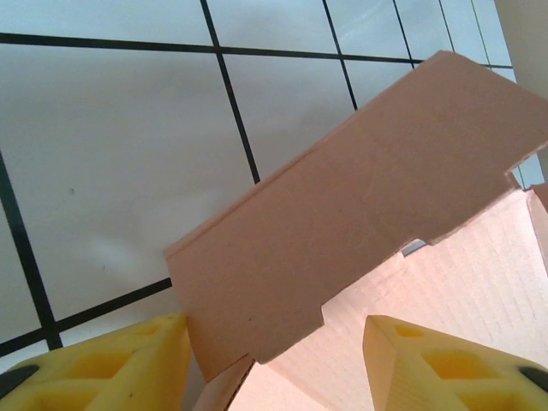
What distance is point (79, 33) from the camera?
0.430ft

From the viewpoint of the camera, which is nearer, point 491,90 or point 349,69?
point 491,90

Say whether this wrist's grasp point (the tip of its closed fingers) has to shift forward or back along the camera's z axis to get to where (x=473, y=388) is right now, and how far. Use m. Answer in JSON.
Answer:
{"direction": "back", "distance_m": 0.035}

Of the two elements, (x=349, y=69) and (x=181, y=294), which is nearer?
(x=181, y=294)

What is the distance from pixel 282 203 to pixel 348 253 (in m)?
0.023

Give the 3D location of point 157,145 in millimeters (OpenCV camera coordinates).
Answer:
(-49, -26, 143)

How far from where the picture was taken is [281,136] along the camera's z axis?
7.34 inches

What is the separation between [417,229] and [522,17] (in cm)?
62.1

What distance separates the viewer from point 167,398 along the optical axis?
7.6 centimetres

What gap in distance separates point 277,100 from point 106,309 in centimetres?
13.4

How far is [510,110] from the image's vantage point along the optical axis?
72 millimetres

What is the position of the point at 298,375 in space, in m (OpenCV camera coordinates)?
(0.010, 0.065, 0.131)

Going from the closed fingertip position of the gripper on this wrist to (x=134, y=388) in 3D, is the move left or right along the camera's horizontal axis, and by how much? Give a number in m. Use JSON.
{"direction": "left", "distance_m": 0.026}

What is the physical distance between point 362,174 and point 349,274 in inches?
0.98

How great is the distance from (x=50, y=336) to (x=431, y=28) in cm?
38.7

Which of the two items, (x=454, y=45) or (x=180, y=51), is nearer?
(x=180, y=51)

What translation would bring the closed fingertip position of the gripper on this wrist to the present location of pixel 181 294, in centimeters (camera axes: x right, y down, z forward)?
(-2.7, -1.0, 0.0)

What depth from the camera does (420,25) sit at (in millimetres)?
316

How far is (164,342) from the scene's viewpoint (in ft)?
0.245

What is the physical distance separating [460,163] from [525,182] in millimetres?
452

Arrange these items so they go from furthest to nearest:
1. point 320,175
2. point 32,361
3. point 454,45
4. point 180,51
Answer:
point 454,45, point 180,51, point 320,175, point 32,361

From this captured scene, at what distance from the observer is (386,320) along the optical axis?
8.6cm

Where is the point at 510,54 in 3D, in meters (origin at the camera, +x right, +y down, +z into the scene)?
(0.367, -0.236, 0.516)

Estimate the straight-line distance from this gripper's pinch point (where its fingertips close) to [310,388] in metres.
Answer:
0.058

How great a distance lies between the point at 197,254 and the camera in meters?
0.097

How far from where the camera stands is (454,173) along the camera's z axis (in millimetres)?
73

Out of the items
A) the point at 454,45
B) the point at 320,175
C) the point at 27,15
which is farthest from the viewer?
the point at 454,45
